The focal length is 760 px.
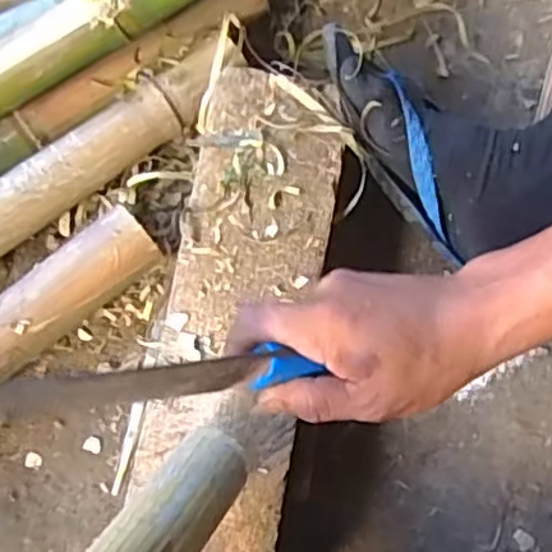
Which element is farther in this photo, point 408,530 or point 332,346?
point 408,530

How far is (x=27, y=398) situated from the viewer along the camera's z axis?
0.636 m

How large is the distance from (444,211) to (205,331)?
0.218 metres

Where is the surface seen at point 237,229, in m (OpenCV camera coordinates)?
(-0.028, -0.033, 0.554)

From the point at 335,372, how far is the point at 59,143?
1.145 ft

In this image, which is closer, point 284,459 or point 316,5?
point 284,459

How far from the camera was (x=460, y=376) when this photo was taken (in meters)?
0.372

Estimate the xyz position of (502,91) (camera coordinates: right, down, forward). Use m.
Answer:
(0.208, -0.168, 0.703)

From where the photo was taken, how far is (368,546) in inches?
23.19

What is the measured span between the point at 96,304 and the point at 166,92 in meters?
0.181

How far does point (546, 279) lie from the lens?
0.360 meters

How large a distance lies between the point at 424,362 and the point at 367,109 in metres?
0.267

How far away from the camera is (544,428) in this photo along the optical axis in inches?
24.37

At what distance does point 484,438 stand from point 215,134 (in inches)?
12.87

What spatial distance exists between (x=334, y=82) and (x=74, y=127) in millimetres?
224

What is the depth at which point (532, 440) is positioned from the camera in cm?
61.7

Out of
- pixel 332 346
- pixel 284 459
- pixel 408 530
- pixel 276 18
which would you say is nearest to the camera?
pixel 332 346

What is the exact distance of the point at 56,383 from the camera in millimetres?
638

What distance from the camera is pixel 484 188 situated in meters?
0.582

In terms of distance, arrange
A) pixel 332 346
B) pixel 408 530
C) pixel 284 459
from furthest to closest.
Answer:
pixel 408 530, pixel 284 459, pixel 332 346

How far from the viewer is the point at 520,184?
1.871ft

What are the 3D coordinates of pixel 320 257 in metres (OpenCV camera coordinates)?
(0.033, -0.013, 0.559)
